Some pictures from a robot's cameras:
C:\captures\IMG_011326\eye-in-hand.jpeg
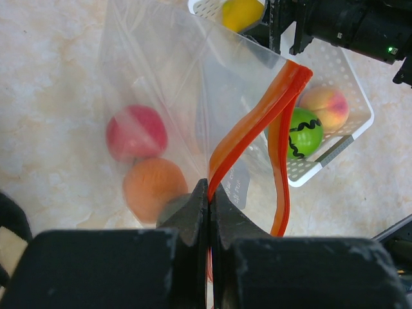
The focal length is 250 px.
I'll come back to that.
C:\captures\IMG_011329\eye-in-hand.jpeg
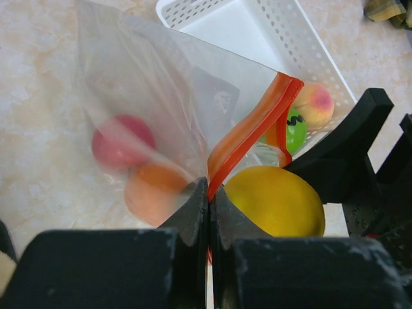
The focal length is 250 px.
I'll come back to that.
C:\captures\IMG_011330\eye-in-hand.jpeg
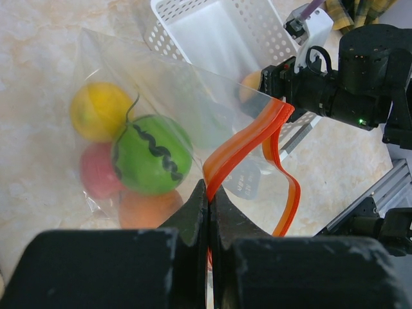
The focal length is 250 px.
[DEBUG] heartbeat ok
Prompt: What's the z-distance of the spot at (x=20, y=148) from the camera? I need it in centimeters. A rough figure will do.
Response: 31 centimetres

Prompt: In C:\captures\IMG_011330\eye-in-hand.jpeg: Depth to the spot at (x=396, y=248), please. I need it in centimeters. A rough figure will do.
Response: 47 centimetres

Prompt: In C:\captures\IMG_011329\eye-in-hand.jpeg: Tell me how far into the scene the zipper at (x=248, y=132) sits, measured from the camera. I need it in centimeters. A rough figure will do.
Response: 12 centimetres

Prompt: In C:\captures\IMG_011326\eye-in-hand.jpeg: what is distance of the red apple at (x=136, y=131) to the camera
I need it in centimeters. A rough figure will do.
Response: 37 centimetres

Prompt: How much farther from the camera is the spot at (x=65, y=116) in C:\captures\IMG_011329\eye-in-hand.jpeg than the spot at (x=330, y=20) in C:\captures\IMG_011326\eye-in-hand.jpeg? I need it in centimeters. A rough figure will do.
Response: 8 centimetres

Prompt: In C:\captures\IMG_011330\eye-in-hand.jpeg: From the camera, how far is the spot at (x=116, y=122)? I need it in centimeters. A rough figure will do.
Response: 33 centimetres

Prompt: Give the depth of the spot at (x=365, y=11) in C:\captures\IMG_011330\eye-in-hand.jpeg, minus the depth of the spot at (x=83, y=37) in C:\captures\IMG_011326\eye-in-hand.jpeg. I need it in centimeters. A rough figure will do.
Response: 25 centimetres

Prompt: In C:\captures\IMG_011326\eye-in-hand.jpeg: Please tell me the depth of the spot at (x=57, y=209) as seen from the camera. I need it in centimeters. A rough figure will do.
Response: 33 centimetres

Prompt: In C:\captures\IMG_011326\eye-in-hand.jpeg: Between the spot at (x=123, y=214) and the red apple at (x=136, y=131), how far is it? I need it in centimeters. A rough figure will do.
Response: 12 centimetres

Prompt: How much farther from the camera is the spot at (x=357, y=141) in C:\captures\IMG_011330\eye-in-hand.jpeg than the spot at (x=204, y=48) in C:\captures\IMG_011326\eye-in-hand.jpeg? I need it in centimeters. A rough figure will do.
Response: 23 centimetres

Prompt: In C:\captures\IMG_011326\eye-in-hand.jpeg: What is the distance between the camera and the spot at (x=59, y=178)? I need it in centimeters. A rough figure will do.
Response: 33 centimetres

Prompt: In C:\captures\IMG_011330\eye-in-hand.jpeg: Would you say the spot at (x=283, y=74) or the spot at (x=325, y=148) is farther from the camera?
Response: The spot at (x=325, y=148)

